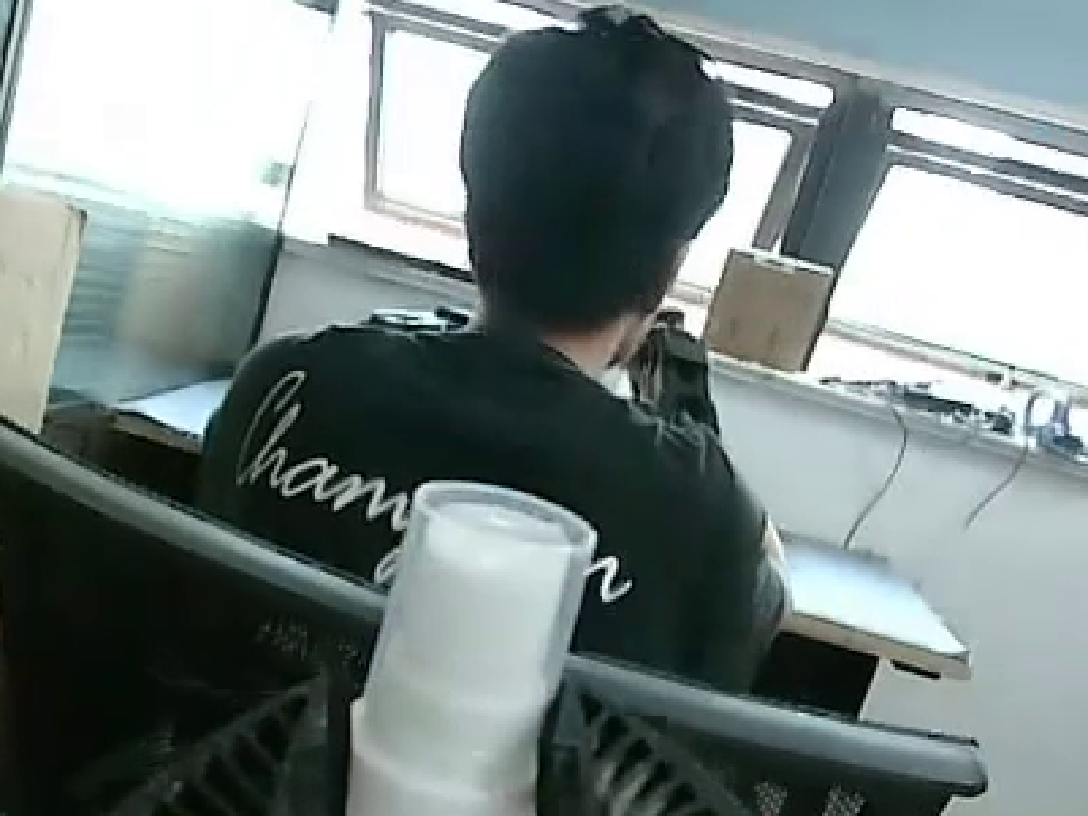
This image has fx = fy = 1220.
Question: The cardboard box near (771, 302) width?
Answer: approx. 173 millimeters

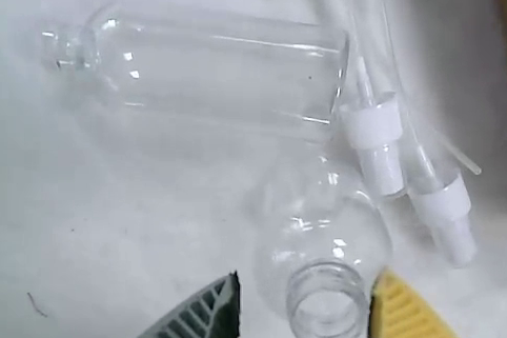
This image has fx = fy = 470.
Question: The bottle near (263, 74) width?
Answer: approx. 44 millimeters

